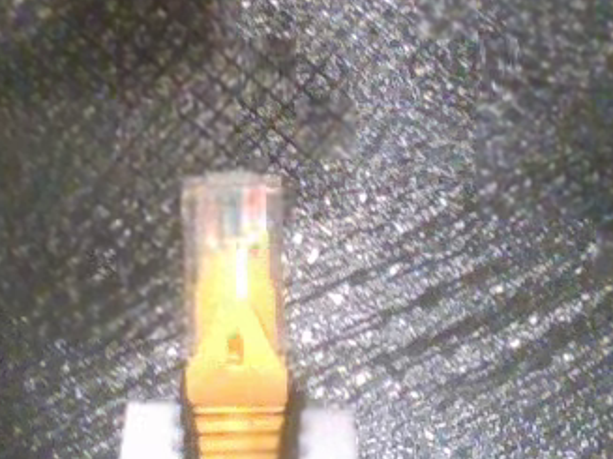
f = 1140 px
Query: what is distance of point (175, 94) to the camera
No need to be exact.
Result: 417 millimetres
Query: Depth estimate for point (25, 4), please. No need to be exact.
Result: 409 millimetres
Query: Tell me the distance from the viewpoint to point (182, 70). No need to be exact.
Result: 416 millimetres
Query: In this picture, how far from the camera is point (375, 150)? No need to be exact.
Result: 425 millimetres
